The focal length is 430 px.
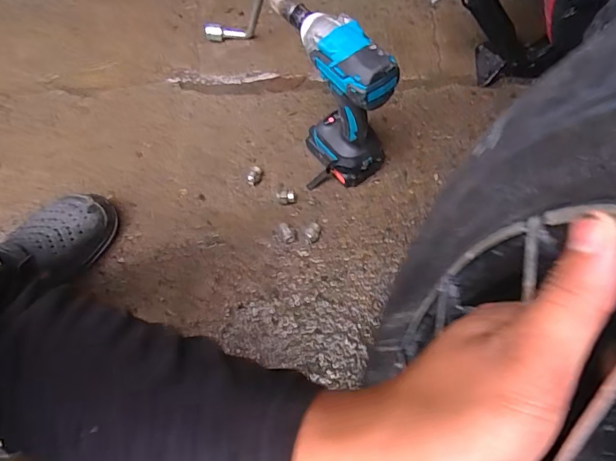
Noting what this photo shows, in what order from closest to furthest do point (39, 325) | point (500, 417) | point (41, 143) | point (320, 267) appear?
point (500, 417) < point (39, 325) < point (320, 267) < point (41, 143)

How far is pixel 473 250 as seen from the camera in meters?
0.242

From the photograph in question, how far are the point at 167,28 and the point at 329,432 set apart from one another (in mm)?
888

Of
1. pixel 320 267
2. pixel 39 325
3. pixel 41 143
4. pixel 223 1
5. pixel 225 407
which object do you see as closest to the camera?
pixel 225 407

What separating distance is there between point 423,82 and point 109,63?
582 millimetres

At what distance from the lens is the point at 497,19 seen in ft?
2.197

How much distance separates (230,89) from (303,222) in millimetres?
316

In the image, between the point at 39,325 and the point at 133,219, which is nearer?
the point at 39,325

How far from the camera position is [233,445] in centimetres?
17.5

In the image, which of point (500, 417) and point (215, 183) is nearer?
point (500, 417)

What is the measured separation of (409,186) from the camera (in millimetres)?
657

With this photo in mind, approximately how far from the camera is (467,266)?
248mm

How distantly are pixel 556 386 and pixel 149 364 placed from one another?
171 millimetres

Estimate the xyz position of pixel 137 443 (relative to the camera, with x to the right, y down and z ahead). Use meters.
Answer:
(-0.080, 0.100, 0.203)

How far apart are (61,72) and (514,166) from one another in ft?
2.912

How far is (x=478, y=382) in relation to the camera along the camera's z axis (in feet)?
0.460

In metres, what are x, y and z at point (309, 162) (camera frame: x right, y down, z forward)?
(0.002, -0.109, 0.691)

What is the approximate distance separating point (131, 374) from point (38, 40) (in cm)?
94.1

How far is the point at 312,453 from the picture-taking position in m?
0.158

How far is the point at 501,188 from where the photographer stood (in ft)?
0.725

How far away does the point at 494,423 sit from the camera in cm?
13.2

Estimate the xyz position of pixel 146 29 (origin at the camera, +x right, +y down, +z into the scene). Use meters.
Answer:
(-0.316, -0.396, 0.858)

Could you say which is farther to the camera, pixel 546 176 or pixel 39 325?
pixel 39 325
